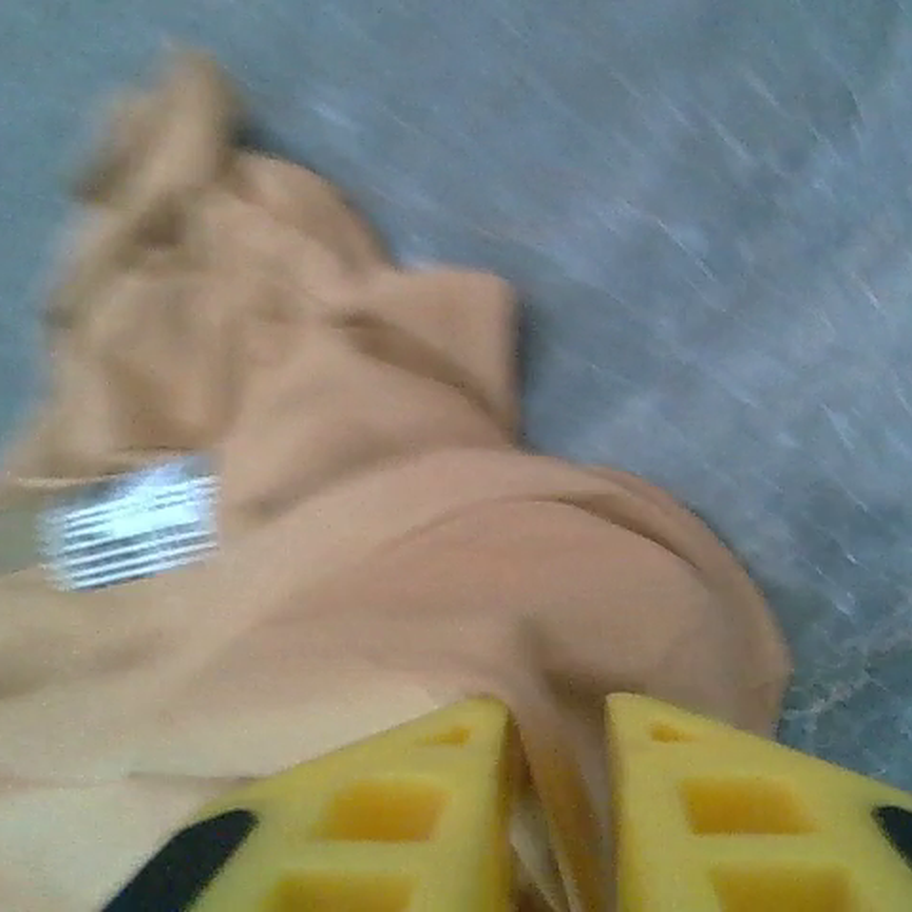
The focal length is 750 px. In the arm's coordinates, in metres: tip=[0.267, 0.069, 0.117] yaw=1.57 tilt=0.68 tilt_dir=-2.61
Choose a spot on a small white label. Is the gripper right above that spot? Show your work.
Small white label: at (143, 523)
Going straight down, the gripper lands at: (660, 669)
Error right in the picture ~ -0.169 m
Error up in the picture ~ 0.030 m
Picture right, in the arm's axes = (cos(yaw), sin(yaw)) = (cos(1.57), sin(1.57)) = (0.001, 1.000)
Picture up, in the arm's axes = (-sin(yaw), cos(yaw)) = (-1.000, 0.001)
Move = error right * picture right + error up * picture up = -0.169 * (0.001, 1.000) + 0.030 * (-1.000, 0.001) = (-0.030, -0.169) m
Goal = tip + move = (0.267, 0.069) + (-0.030, -0.169) = (0.237, -0.100) m
Distance to move = sqrt((-0.030)**2 + (-0.169)**2) = 0.172 m
Lined up (within 0.02 m)? 0.172 >= 0.02, so no
